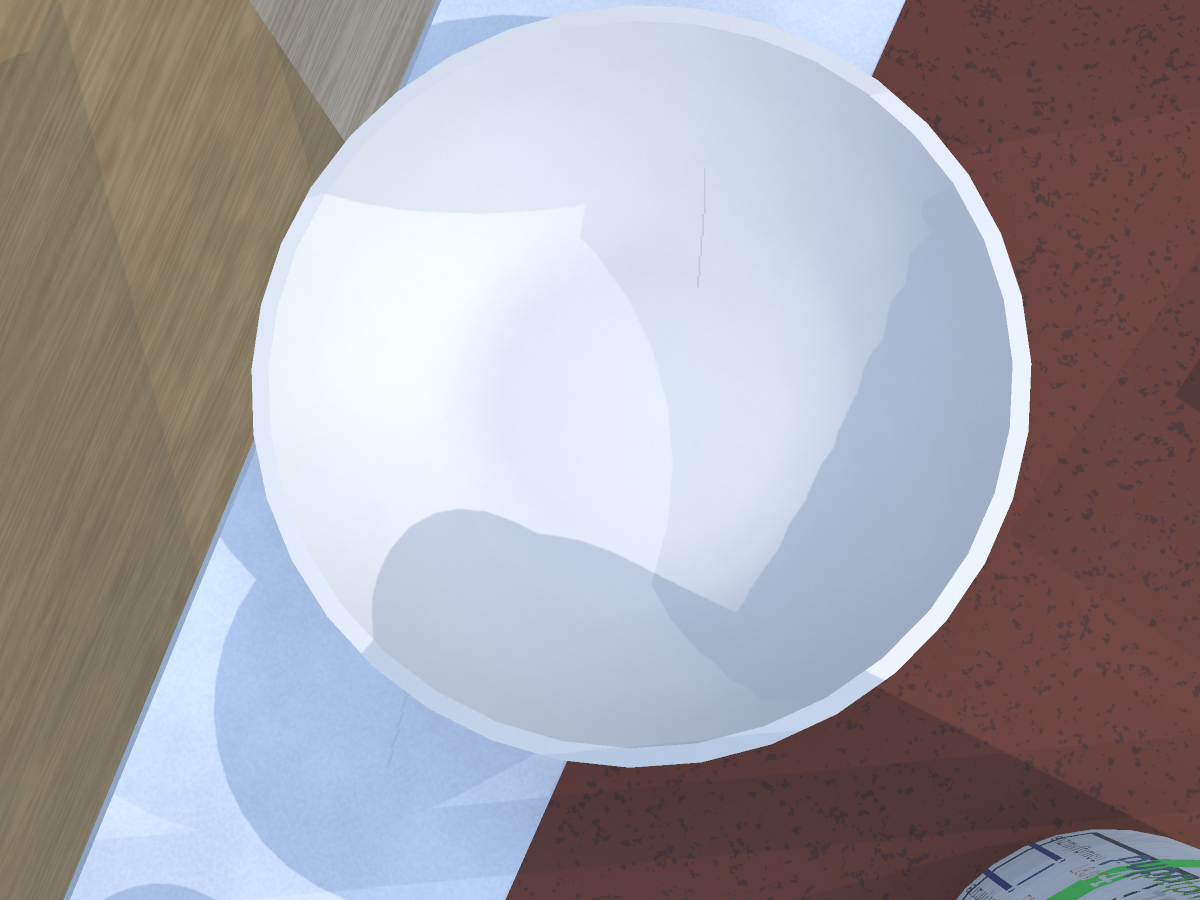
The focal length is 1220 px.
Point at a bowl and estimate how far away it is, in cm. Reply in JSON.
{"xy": [641, 386], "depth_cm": 23.4}
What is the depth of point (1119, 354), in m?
0.232
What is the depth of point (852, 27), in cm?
24.7
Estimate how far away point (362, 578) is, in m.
0.210
